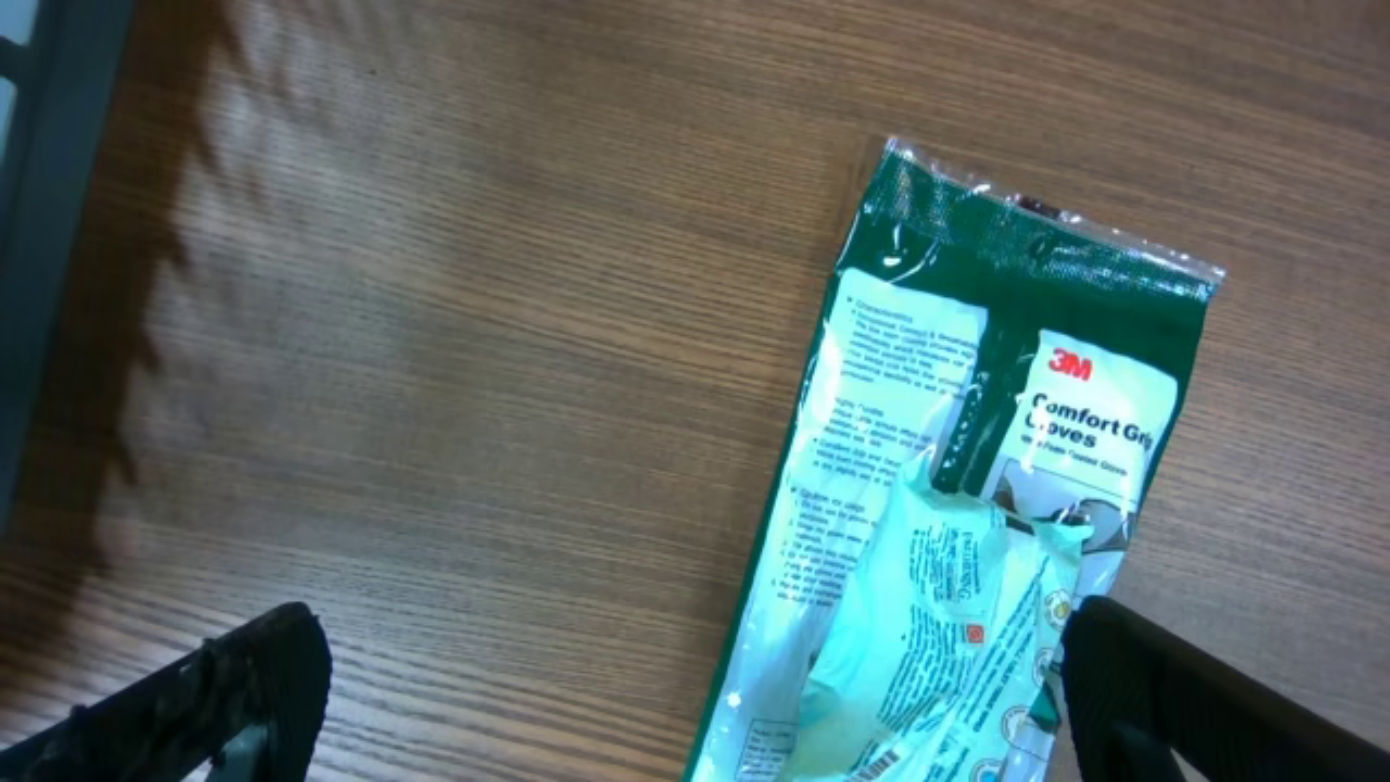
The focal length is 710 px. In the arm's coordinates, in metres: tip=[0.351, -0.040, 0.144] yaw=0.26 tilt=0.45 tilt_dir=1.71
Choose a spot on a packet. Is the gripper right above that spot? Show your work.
Packet: pixel (1011, 329)
Going straight down, the gripper lands at: (669, 485)
Offset right in the image ≈ 0.117 m
Offset up in the image ≈ 0.056 m
Image right, in the arm's axes = (cos(yaw), sin(yaw)) = (cos(0.26), sin(0.26)) = (0.966, 0.257)
Image up, in the arm's axes = (-sin(yaw), cos(yaw)) = (-0.257, 0.966)
Move = offset right · image right + offset up · image up = 0.117 · (0.966, 0.257) + 0.056 · (-0.257, 0.966) = (0.099, 0.084) m
Goal = tip + move = (0.351, -0.040) + (0.099, 0.084) = (0.450, 0.044) m
Length of the move = √(0.099² + 0.084²) = 0.130 m
Lined up (within 0.02 m)? 0.130 ≥ 0.02, so no
